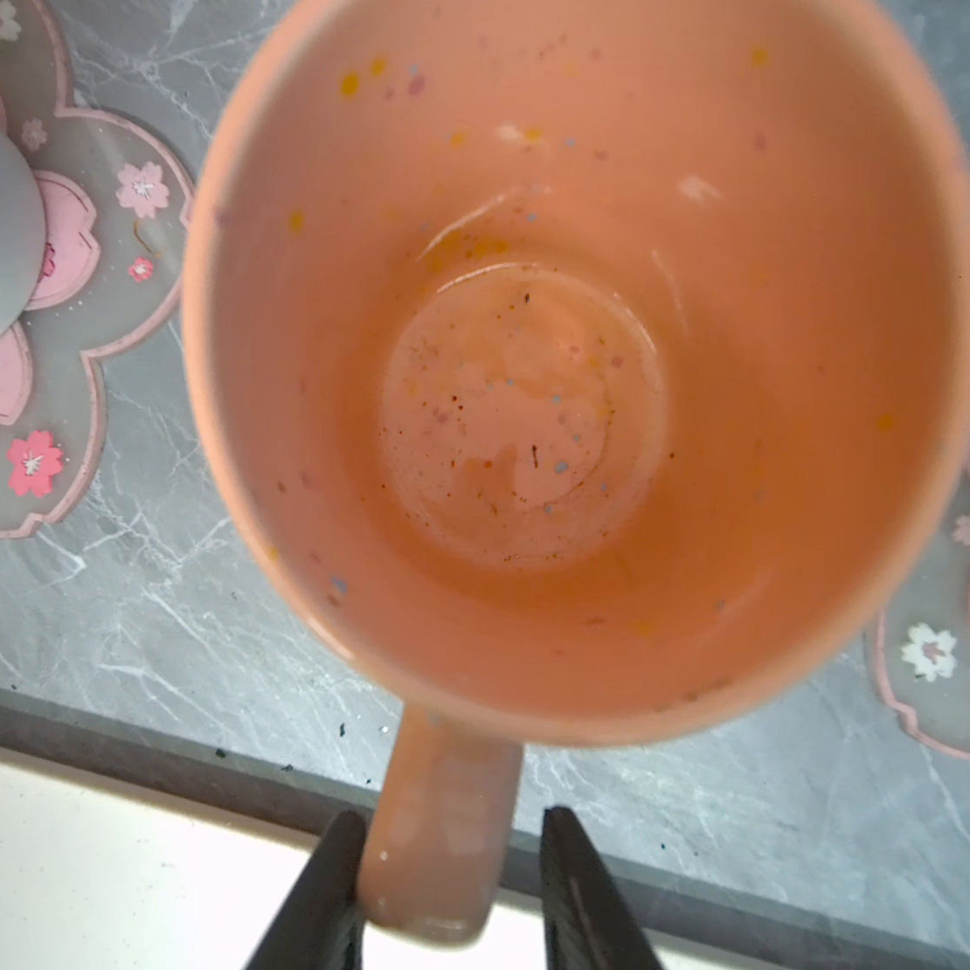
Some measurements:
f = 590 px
(1) Suppose you drive the end effector forward by 30 millimetres. Would you still come up short of the peach-orange mug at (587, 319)?
Solution: yes
(2) The peach-orange mug: lateral and vertical shift needed to align the TCP, in millimetres? Use a full sentence.
Solution: The gripper is lined up with the peach-orange mug once it moves 31 millimetres to the right and 63 millimetres up.
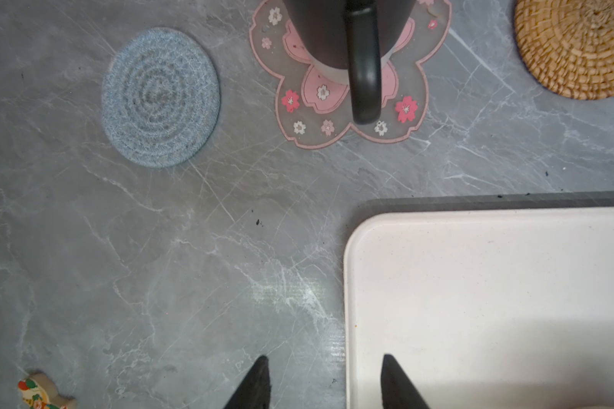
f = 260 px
(3) Suppose you drive the end effector forward by 300 millimetres. Would you still come up short of the pink flower coaster at (312, 101)?
Solution: no
(4) The pink flower coaster at (312, 101): lateral and vertical shift needed to align the TCP, in millimetres? Use a full sentence.
Solution: The gripper is lined up with the pink flower coaster at (312, 101) once it moves 7 millimetres to the left and 76 millimetres up.
